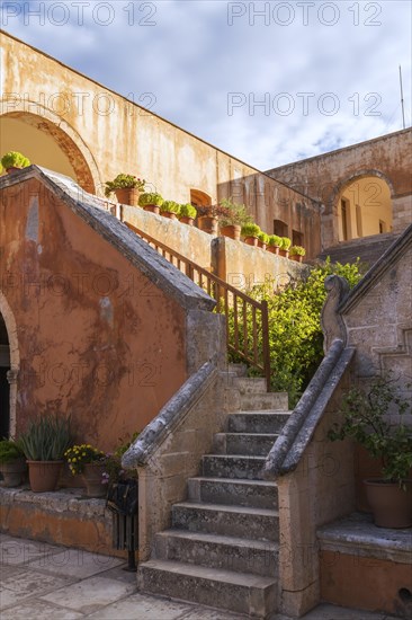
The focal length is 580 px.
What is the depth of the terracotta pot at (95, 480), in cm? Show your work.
Opposite edges: (91, 463), (95, 498)
True span ~ 35.2 cm
Apparent span = sqrt((95 - 91)**2 + (498 - 463)**2) = 35 px
Depth = focal length * true span / apparent span = 580 * 35.2 / 35 = 583.3 cm
